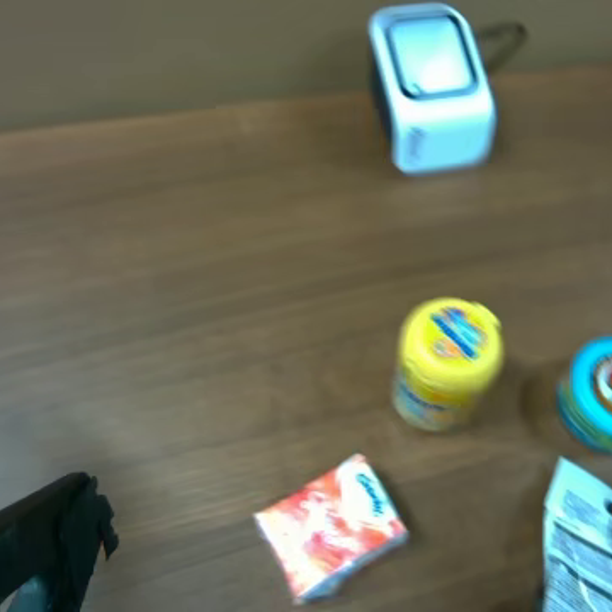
[INFO] the packet at 332,526_width (centimeters): 7.0
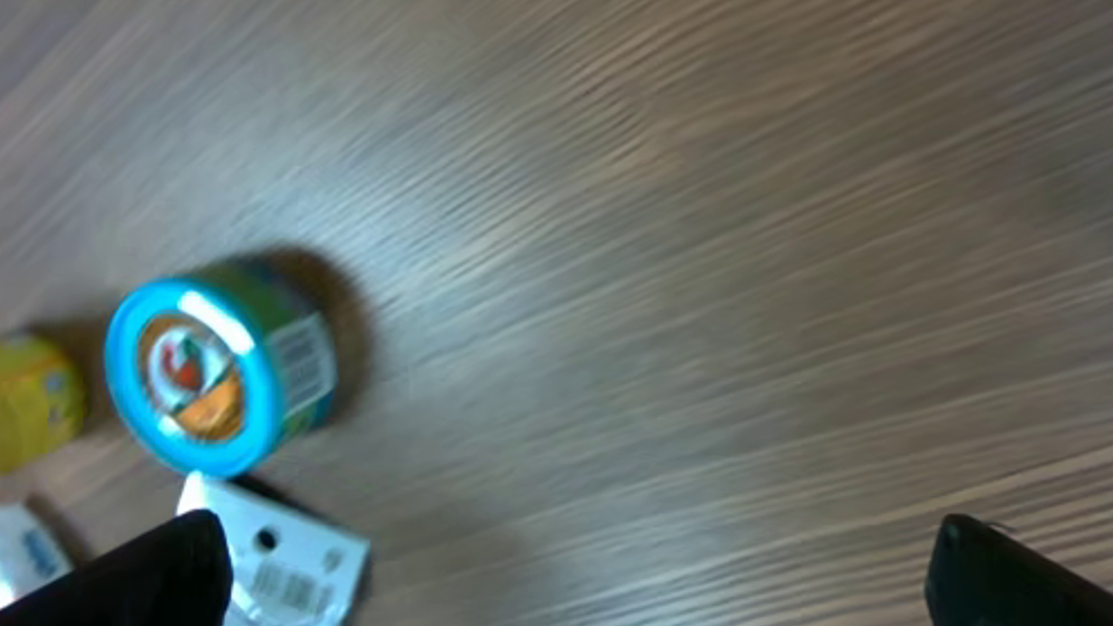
[INFO] the teal-lidded can at 218,357_width (centimeters): 8.3
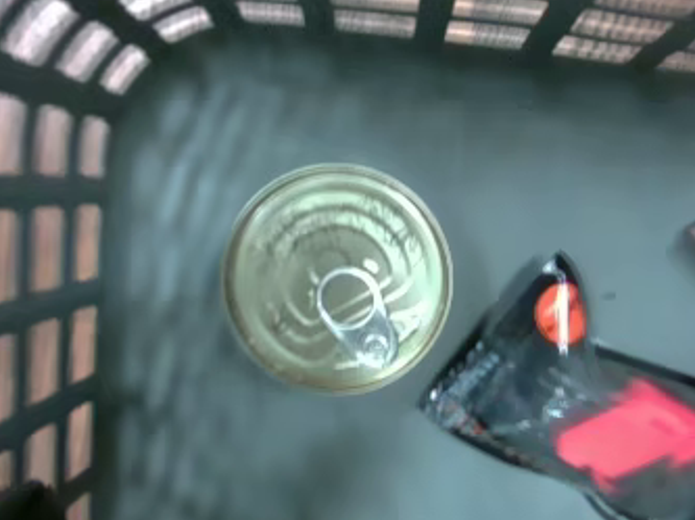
[INFO] the metal can at 337,262_width (centimeters): 7.5
